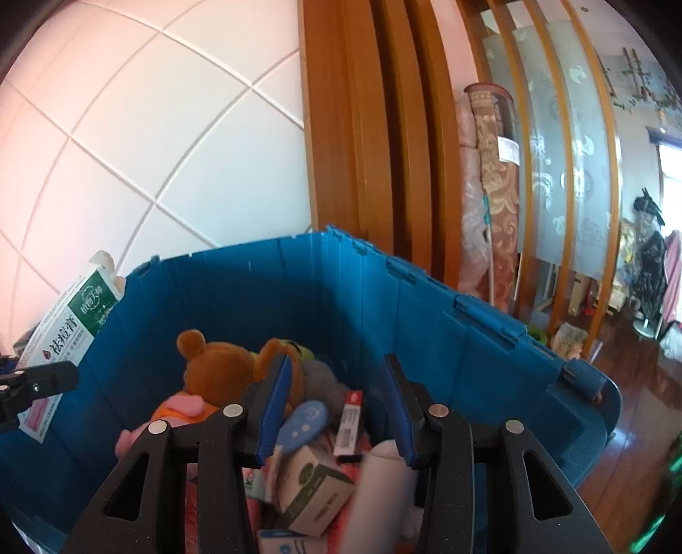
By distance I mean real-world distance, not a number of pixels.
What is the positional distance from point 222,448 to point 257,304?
505 mm

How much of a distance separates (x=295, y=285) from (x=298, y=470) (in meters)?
0.386

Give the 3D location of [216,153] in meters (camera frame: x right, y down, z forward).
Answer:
(-0.311, -0.358, 0.571)

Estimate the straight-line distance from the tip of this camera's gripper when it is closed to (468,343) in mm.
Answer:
94

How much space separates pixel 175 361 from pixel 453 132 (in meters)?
0.945

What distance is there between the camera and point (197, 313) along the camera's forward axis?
0.513 metres

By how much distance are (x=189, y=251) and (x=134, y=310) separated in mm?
344

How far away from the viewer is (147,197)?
531mm

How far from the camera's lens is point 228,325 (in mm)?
536

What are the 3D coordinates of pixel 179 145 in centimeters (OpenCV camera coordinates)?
(-40.8, -37.8, 52.2)

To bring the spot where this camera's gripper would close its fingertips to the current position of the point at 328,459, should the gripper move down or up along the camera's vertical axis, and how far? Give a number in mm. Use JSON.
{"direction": "down", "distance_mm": 142}

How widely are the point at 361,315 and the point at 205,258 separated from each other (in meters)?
0.346

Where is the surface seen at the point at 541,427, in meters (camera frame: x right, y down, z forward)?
(0.110, 0.073, 0.094)

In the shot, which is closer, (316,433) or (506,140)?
(316,433)

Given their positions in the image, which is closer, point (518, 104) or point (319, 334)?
point (319, 334)

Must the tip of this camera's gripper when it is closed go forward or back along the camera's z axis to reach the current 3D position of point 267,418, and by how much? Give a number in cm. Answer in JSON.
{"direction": "back", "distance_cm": 5.3}

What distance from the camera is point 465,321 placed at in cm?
16.5

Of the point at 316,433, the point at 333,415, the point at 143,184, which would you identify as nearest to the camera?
the point at 316,433

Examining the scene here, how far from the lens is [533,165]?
2.504 ft

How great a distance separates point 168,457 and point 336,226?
638 millimetres

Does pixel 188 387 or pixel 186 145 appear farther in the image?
pixel 186 145

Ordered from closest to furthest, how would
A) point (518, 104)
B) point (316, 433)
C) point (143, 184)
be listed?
point (316, 433) → point (143, 184) → point (518, 104)

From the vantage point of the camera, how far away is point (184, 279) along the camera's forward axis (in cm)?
49.0

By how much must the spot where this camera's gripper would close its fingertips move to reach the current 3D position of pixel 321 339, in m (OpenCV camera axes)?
(-0.033, 0.074, 0.464)

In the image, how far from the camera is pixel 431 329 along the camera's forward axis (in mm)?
204

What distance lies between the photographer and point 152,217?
55.4 cm

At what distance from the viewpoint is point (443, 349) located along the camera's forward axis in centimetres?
18.8
